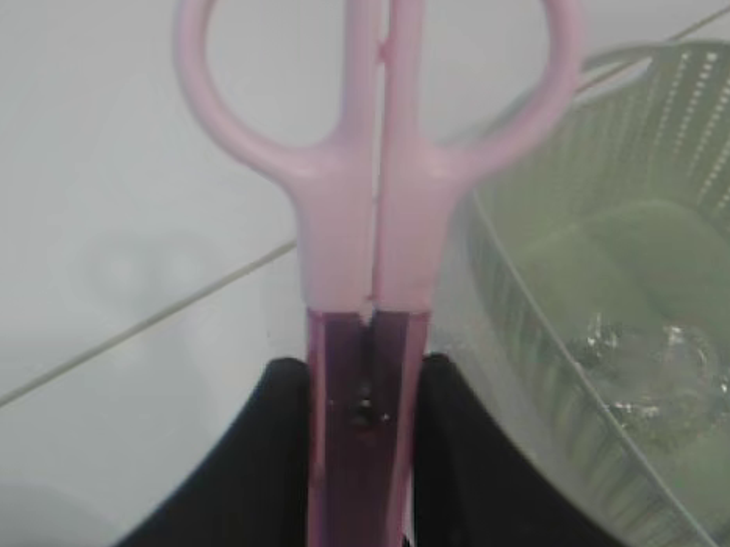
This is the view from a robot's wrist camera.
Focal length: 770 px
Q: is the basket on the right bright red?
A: no, it's pale green
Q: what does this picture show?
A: a close, slightly blurry view of a pair of pink-handled scissors held up by dark gripper fingers, with a pale green basket behind.
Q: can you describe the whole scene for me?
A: a pair of scissors with pink handles fills the middle of the view, with dark gripper fingers on either side of the lower part. to the right is a pale green plastic basket with slotted sides and something clear and shiny inside. the surface behind is white or light grey with a thin diagonal line across it.
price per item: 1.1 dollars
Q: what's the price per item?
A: 1.1 dollars
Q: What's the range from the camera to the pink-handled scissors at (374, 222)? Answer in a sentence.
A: In camera coordinates, the pink-handled scissors at (374, 222) has a depth of 10.6 centimeters.
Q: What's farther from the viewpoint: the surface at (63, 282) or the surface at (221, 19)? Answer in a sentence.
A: Of the surface at (63, 282) and the surface at (221, 19), the one with the larger depth is the surface at (221, 19).
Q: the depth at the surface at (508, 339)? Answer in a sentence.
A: The distance from the camera to the surface at (508, 339) is 31.8 centimeters.
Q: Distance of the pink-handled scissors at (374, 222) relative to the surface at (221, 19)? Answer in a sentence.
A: The real-world distance between the surface at (221, 19) and the pink-handled scissors at (374, 222) is approximately 40.7 centimeters.
